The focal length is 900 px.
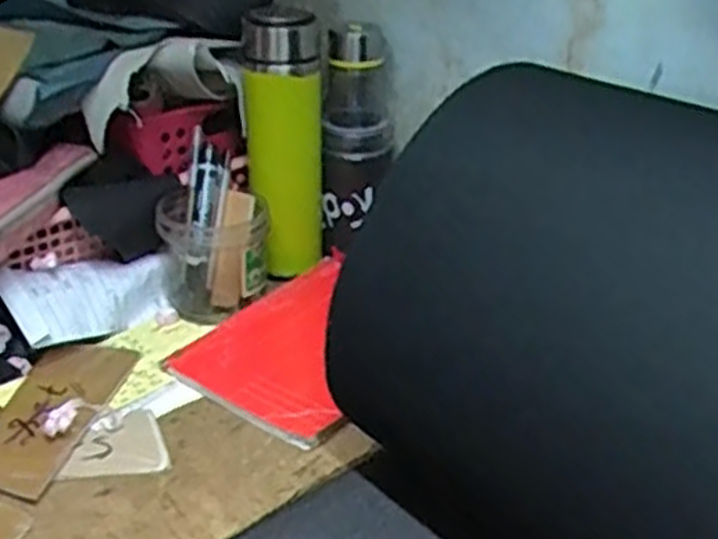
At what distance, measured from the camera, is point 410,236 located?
0.48 m

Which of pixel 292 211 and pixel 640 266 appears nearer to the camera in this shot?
pixel 640 266

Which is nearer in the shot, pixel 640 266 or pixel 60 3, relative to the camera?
pixel 640 266

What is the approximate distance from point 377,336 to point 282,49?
30.0 cm

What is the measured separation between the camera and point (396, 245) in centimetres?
48.4

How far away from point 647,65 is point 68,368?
464mm

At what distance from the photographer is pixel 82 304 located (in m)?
0.70

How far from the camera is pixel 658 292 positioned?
1.606 ft

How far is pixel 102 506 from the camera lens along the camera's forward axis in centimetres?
55.5

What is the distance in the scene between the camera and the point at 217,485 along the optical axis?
1.885 ft

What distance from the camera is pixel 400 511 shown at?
54.8 cm

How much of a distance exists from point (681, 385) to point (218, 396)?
0.33 metres

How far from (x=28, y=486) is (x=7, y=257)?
18.3 centimetres

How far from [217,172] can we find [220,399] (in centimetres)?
19.1

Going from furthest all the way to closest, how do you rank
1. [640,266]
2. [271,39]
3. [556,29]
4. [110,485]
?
[271,39] → [556,29] → [110,485] → [640,266]

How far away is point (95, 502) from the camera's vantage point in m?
0.56

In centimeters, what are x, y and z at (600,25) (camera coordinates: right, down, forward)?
(16.2, -16.4, 60.7)

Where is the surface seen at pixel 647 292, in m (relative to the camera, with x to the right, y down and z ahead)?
(0.157, 0.012, 0.490)

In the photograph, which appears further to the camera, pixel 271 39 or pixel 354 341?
pixel 271 39

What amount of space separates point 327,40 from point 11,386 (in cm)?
37.0

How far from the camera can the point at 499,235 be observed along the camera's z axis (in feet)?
1.57

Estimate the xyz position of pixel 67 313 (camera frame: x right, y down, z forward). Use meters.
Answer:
(-0.223, 0.033, 0.686)

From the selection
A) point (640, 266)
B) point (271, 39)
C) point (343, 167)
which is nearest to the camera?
point (640, 266)
